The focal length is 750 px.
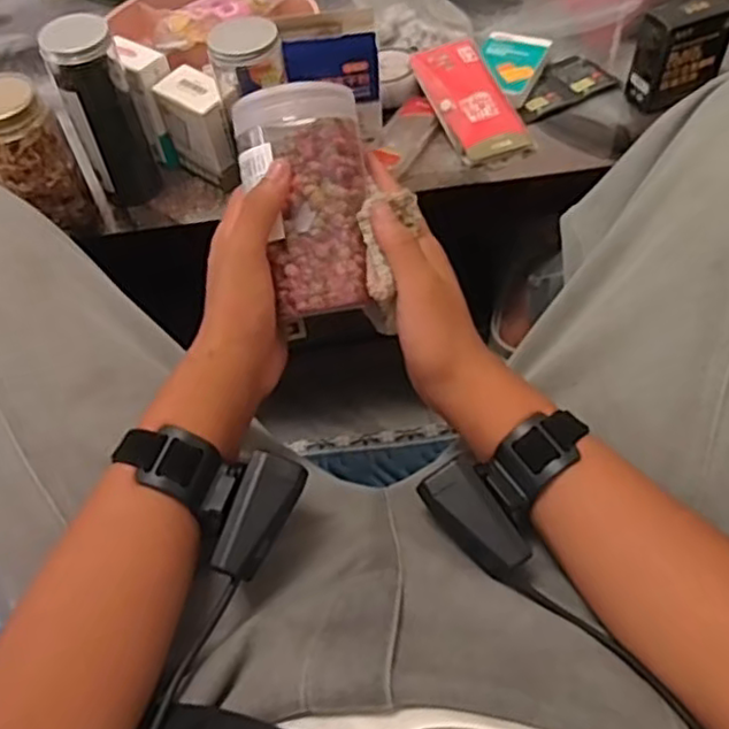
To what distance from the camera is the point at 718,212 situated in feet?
1.595

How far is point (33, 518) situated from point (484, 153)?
0.563 m

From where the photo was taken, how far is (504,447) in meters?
0.446

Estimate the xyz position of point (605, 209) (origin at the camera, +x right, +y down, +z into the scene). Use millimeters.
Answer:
(207, -134, 640)

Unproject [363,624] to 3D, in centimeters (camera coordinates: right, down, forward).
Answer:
(0.0, 13.4, 39.4)

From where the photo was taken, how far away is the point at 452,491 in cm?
44.1

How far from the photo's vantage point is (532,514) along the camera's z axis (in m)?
0.444

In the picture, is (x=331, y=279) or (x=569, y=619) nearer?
(x=569, y=619)

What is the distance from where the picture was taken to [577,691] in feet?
1.225

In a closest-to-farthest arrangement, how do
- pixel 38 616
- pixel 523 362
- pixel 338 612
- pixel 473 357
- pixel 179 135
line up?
pixel 38 616
pixel 338 612
pixel 473 357
pixel 523 362
pixel 179 135

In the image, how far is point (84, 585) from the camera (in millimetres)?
366

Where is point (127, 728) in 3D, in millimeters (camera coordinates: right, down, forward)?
(-113, 173, 367)

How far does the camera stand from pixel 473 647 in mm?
387

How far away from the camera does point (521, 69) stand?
0.834 meters

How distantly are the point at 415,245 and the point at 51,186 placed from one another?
43.2 cm

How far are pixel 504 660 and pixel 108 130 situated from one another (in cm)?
59.5

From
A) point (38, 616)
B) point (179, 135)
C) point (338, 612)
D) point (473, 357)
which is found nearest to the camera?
point (38, 616)

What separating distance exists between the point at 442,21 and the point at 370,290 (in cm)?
56.6

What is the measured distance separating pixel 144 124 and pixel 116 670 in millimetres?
575

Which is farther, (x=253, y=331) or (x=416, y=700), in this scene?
(x=253, y=331)

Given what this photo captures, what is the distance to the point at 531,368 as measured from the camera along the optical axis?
0.537 meters

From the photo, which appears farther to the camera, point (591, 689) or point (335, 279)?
point (335, 279)

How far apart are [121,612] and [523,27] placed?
0.858 meters
